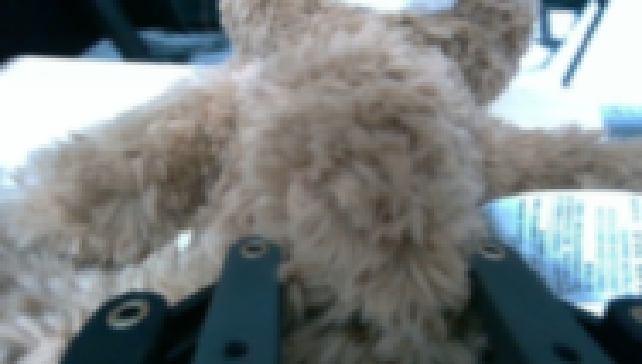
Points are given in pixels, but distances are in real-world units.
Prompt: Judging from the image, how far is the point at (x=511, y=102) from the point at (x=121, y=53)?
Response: 69.0 inches.

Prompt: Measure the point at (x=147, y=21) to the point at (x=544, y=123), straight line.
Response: 63.7 inches.

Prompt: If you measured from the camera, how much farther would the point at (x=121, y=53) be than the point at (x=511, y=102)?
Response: 48.2 inches.

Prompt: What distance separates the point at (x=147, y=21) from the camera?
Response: 56.4 inches.

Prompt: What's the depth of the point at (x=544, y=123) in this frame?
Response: 12.2 inches.

